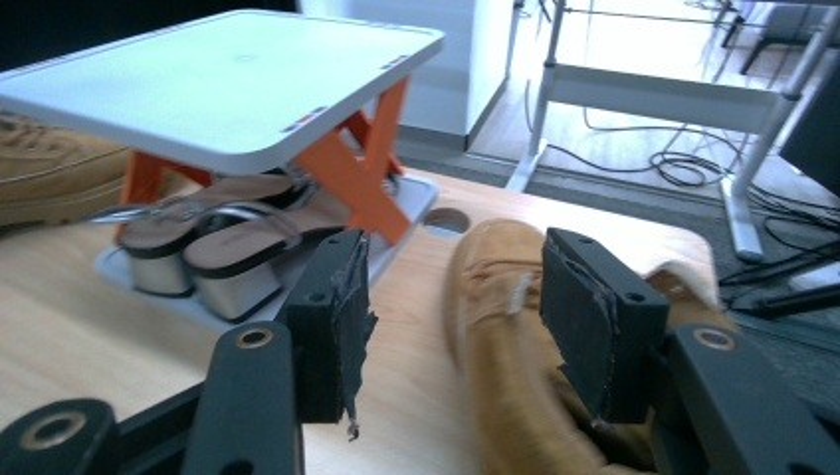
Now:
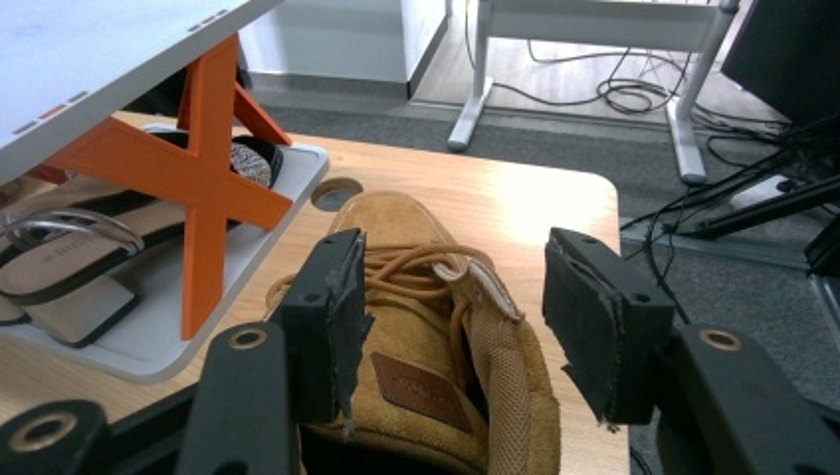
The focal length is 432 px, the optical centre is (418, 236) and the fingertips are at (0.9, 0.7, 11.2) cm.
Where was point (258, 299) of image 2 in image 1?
[382, 303]
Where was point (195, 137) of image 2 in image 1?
[369, 154]
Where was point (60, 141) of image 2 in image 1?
[305, 143]
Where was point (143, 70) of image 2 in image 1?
[357, 95]
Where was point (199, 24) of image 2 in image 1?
[388, 64]
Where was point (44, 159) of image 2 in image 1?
[294, 156]
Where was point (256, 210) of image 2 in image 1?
[388, 225]
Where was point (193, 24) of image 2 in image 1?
[383, 64]
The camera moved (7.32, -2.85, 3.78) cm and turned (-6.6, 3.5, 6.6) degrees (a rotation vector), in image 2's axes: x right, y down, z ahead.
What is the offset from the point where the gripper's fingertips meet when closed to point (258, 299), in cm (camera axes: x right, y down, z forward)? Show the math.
Match in image 1: (382, 303)
Lens distortion: small
Corrected for the turn = (382, 303) rotated by (6.6, -3.5, -6.6) degrees = (361, 258)
Parallax in x = 361 − 258 = 103 px
Pixels from centre = 361 − 418 = -57 px
Depth = (focal length × move right − pixels from centre × move ahead) / parallax = (432 × 7.32 − (-57) × 3.78) / 103 = (3162.24 − (-215.46)) / 103 = 3377.7 / 103 = 32.8 cm
Right of the camera = (x − centre x) × depth / focal length = (258 − 418) × 32.8 / 432 = -12.1 cm
Down from the camera = (y − centre y) × depth / focal length = (299 − 236) × 32.8 / 432 = 4.8 cm
From the fingertips = (right, down, depth) − fingertips = (-12.1, 4.8, 32.8) − (0.9, 0.7, 11.2) = (-13.0, 4.1, 21.6) cm
Would closing now pinch that exact spot? no
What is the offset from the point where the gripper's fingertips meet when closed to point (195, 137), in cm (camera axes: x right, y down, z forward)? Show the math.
Match in image 1: (369, 154)
Lens distortion: small
Corrected for the turn = (369, 154) rotated by (6.6, -3.5, -6.6) degrees = (328, 108)
Parallax in x = 328 − 195 = 133 px
Pixels from centre = 328 − 418 = -90 px
Depth = (focal length × move right − pixels from centre × move ahead) / parallax = (432 × 7.32 − (-90) × 3.78) / 133 = (3162.24 − (-340.2)) / 133 = 3502.44 / 133 = 26.3 cm
Right of the camera = (x − centre x) × depth / focal length = (195 − 418) × 26.3 / 432 = -13.6 cm
Down from the camera = (y − centre y) × depth / focal length = (137 − 236) × 26.3 / 432 = -6.0 cm
From the fingertips = (right, down, depth) − fingertips = (-13.6, -6.0, 26.3) − (0.9, 0.7, 11.2) = (-14.5, -6.7, 15.1) cm
Would closing now pinch that exact spot? no
